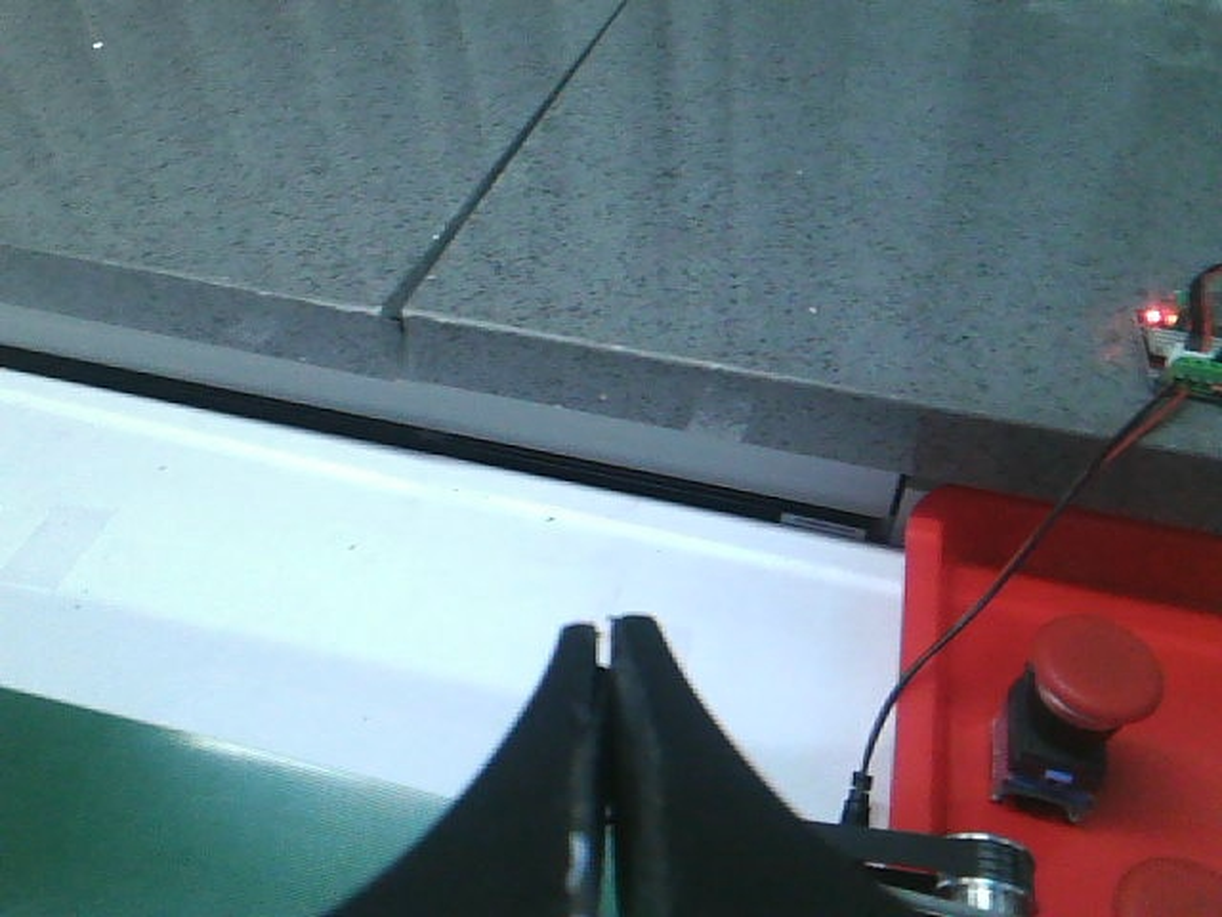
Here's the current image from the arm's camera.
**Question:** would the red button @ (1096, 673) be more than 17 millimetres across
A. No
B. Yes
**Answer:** B. Yes

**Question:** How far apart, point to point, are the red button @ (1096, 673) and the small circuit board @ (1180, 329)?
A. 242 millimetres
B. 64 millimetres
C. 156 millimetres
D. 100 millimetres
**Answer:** C. 156 millimetres

